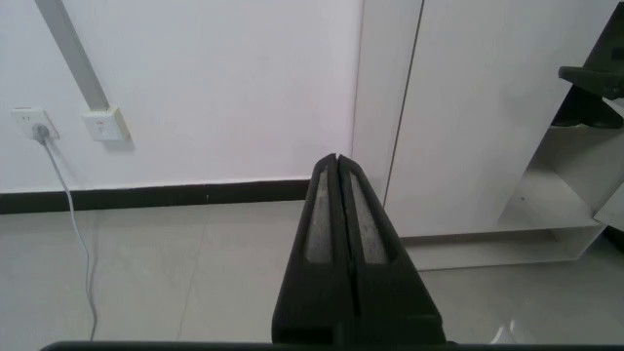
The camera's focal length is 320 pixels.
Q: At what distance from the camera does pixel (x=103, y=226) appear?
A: 724 millimeters
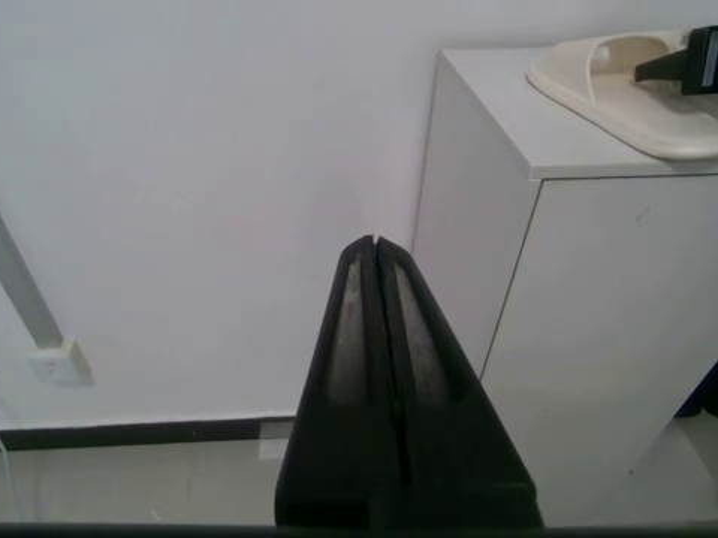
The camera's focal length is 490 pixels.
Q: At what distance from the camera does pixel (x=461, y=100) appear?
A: 415 millimeters
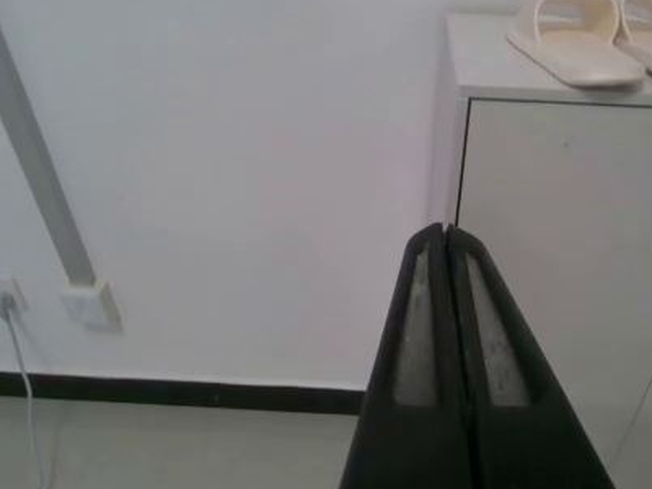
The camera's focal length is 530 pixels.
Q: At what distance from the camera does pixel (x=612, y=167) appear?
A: 381 millimeters
